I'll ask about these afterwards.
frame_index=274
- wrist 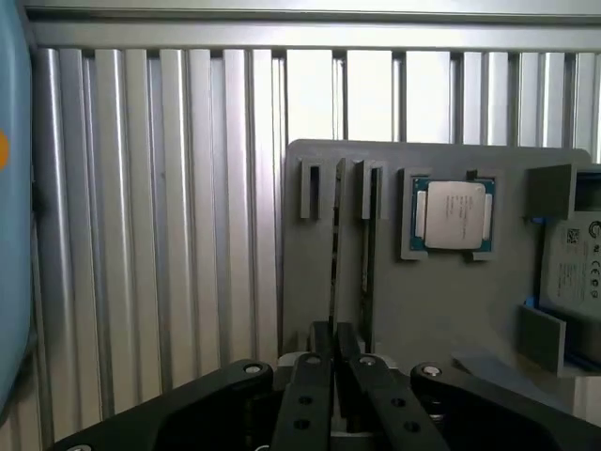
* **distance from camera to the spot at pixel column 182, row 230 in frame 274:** 23.9 centimeters
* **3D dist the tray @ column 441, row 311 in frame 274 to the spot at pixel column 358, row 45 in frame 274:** 18.2 centimeters
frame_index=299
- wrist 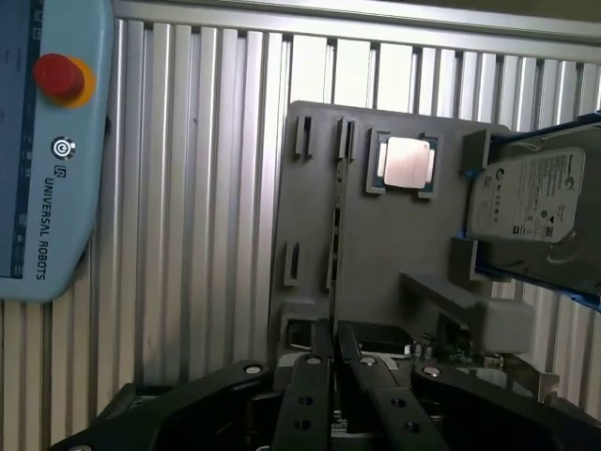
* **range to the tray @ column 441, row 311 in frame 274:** 24.3 centimeters
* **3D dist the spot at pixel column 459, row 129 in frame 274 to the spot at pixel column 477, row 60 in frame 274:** 4.7 centimeters
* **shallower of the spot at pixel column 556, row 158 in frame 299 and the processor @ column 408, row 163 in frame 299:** the spot at pixel column 556, row 158 in frame 299
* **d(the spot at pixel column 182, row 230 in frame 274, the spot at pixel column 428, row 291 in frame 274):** 16.5 centimeters
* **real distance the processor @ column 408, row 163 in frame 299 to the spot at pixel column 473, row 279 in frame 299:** 11.1 centimeters
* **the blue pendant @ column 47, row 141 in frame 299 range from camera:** 27.4 centimeters
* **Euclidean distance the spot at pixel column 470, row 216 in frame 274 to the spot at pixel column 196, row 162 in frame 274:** 17.4 centimeters
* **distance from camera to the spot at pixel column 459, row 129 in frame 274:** 24.5 centimeters
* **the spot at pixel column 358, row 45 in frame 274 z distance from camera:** 23.7 centimeters
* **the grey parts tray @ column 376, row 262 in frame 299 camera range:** 33.4 centimeters
